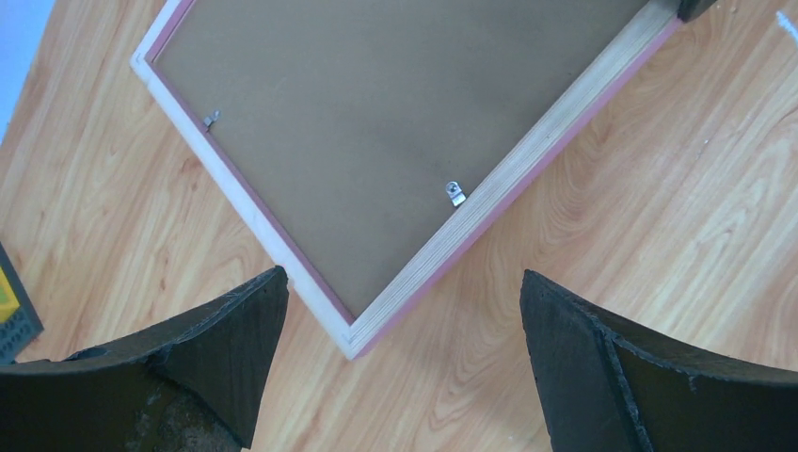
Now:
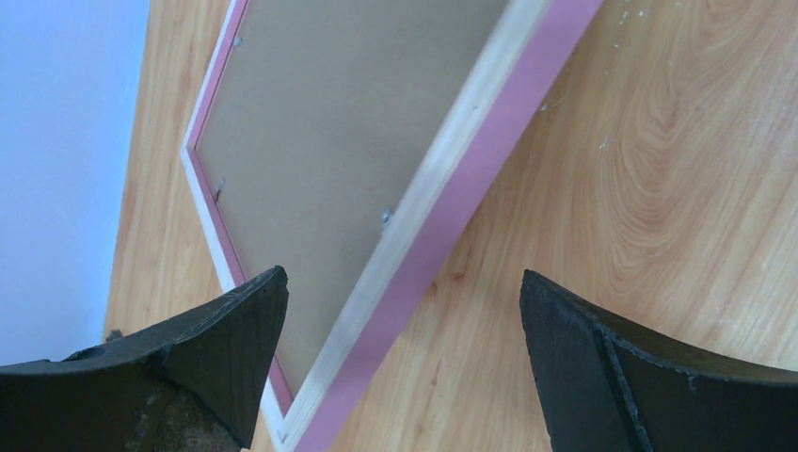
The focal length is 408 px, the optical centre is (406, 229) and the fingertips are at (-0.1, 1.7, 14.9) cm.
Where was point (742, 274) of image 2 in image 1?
[626, 261]
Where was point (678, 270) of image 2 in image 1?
[585, 252]
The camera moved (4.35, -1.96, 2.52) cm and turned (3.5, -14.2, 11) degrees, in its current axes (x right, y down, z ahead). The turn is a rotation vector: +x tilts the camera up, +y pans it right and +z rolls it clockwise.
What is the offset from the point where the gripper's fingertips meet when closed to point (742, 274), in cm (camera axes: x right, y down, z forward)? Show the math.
Match in image 1: (626, 261)
Lens distortion: small
Without the rotation = (626, 261) rotated by (-3.5, 14.2, -11) degrees = (786, 233)
Parallax in x = 786 - 742 = 44 px
Pixels from centre = 786 - 406 = 380 px
Depth = (focal length · move right - pixels from centre · move ahead) / parallax = (408 · 4.35 - 380 · 2.52) / 44 = (1774.8 - 957.6) / 44 = 817.2 / 44 = 18.6 cm
Right of the camera ≈ 15.6 cm
Down from the camera ≈ 2.0 cm
Offset = (right, down, depth) - fingertips = (15.6, 2.0, 18.6) - (-0.1, 1.7, 14.9) = (15.7, 0.3, 3.7) cm
Would the fingertips close on that exact spot? no
